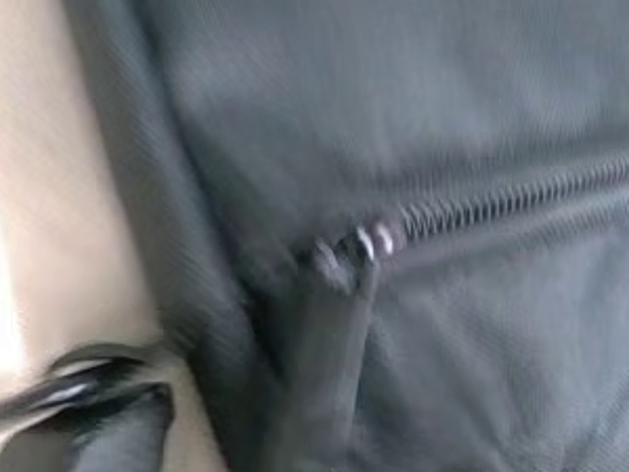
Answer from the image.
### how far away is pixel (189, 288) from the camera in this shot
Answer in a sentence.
Pixel (189, 288) sits 0.107 metres from the camera.

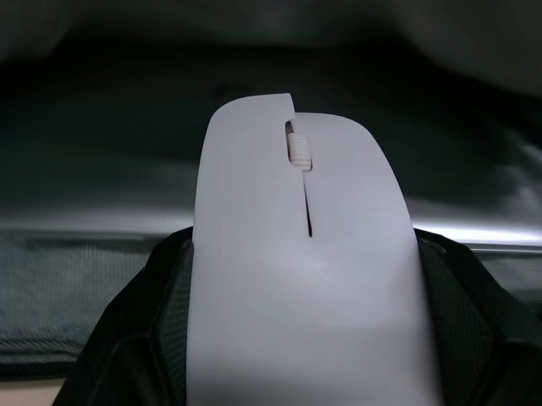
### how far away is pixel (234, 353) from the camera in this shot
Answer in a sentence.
Pixel (234, 353) sits 0.069 metres from the camera.

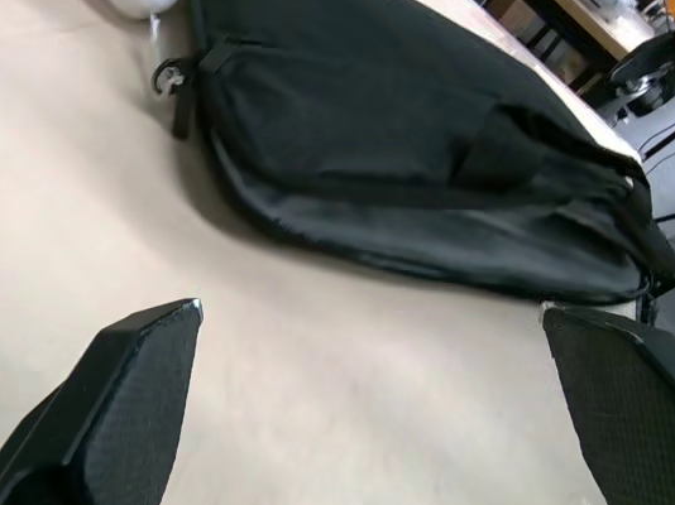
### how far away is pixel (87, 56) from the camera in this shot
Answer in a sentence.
Pixel (87, 56) sits 0.248 metres from the camera.

